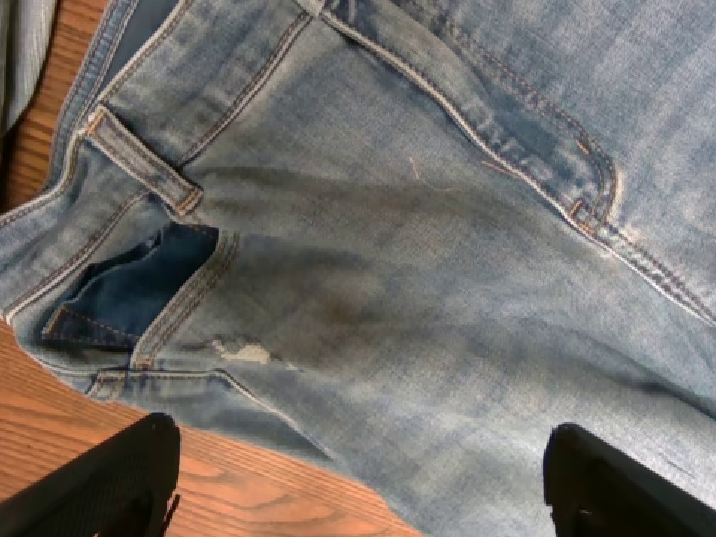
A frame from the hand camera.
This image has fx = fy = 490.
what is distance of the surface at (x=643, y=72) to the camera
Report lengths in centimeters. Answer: Maybe 18.8 cm.
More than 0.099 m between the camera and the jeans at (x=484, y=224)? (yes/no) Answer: yes
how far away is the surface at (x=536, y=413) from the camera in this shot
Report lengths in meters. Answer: 0.226 m, roughly.
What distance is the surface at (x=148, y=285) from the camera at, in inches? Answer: The camera is 8.6 in from the surface at (x=148, y=285).
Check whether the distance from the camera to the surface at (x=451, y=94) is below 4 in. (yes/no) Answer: no
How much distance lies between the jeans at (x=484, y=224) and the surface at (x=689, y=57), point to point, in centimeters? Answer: Around 10.2 cm.
